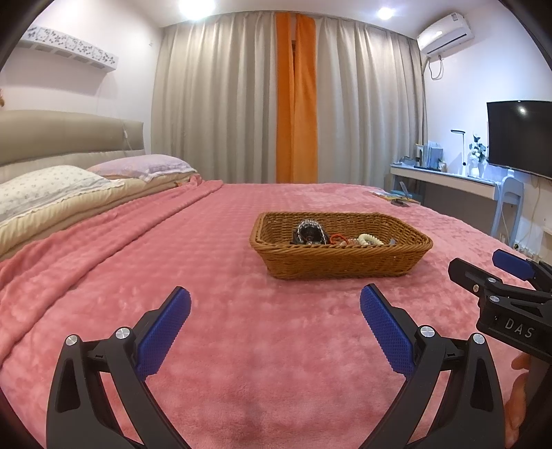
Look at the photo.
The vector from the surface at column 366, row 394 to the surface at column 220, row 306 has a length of 19 cm.
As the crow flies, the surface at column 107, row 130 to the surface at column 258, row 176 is 147 cm.
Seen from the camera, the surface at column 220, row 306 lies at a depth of 24 cm.
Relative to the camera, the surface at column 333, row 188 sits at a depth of 128 cm.
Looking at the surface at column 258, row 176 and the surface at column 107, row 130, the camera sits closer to the surface at column 107, row 130.
